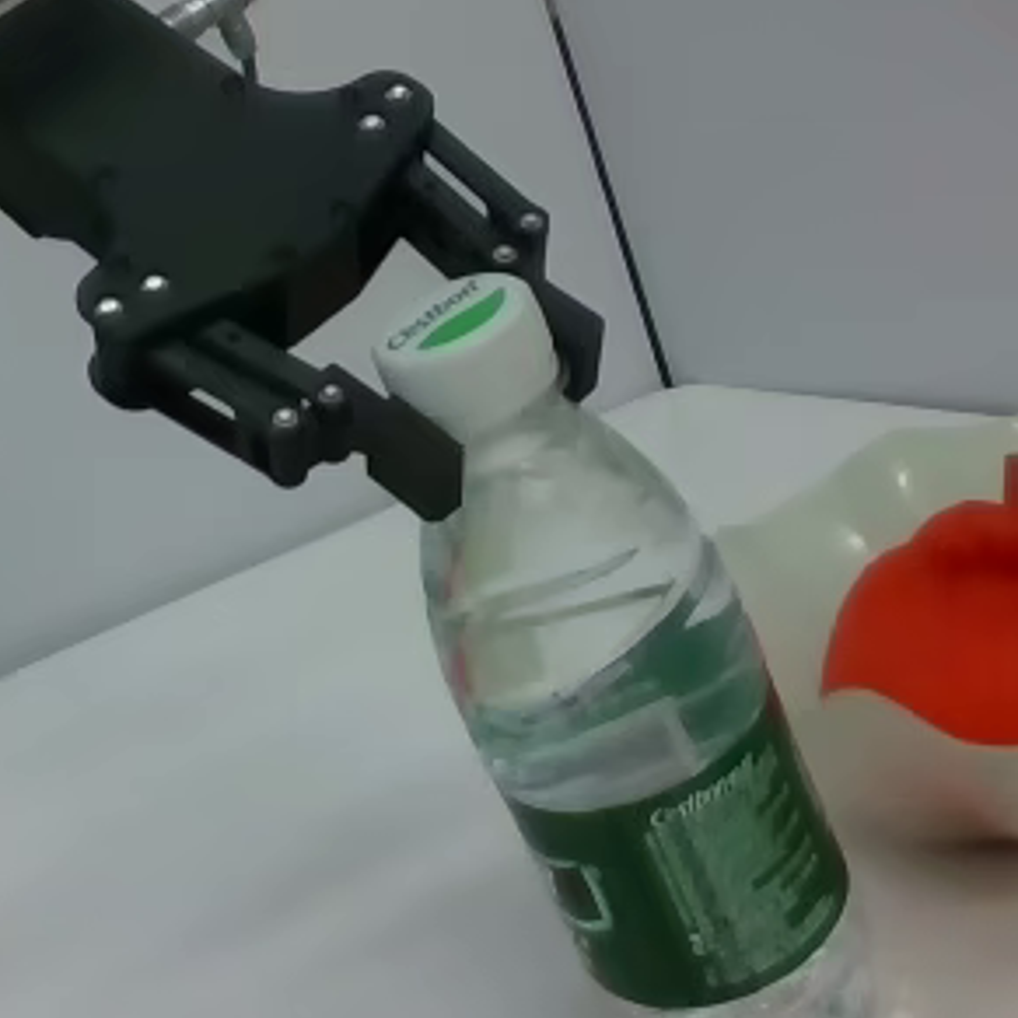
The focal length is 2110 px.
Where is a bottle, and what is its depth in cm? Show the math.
Location: (596, 638)
Endpoints: (478, 748), (748, 632)
Apparent size = sqrt((748 - 478)^2 + (748 - 632)^2) = 294 px
True size ≈ 5.8 cm
Depth = focal length * true size / apparent size = 2110 * 5.8 / 294 = 41.6 cm
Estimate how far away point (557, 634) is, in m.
0.409
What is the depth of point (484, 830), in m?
0.606
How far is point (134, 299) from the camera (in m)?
0.389
